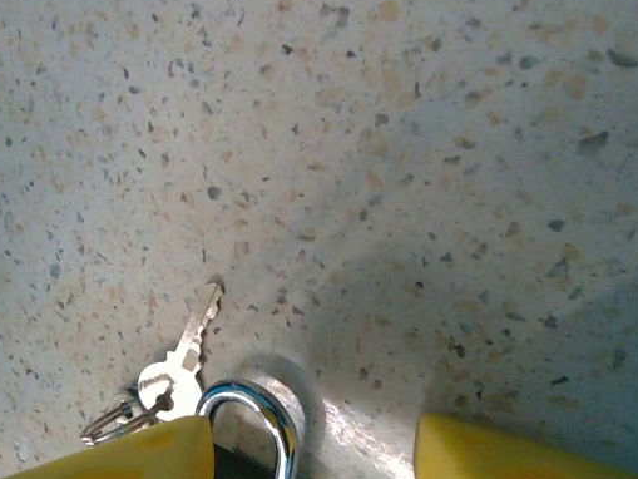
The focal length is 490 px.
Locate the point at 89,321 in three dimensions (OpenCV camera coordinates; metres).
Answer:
(-0.064, 0.023, 0.133)

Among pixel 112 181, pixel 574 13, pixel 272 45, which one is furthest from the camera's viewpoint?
pixel 112 181

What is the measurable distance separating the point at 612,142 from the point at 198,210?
0.260 ft

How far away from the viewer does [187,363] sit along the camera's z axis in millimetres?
117

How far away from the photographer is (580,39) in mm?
73

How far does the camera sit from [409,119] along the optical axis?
3.37 inches

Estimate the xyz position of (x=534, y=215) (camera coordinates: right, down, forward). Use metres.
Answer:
(0.034, -0.004, 0.079)

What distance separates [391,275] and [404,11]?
4.5cm

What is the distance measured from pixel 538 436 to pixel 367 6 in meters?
0.08

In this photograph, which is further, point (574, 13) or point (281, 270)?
point (281, 270)

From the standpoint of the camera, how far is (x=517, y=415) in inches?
3.33

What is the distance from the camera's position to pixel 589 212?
0.07m

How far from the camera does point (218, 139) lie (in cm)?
10.4

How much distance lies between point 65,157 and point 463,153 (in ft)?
0.33

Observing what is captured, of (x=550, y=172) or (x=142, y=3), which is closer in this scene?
(x=550, y=172)

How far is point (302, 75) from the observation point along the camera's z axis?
0.307ft

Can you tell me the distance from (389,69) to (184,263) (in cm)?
6.2

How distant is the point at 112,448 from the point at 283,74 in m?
0.07

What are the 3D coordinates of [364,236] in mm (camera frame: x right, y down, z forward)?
(8, -1, 93)

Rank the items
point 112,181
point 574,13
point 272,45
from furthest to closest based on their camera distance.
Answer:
point 112,181, point 272,45, point 574,13

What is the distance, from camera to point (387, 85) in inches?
3.40

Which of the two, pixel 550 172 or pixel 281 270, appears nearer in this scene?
pixel 550 172

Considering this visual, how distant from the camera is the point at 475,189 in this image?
8.2 cm
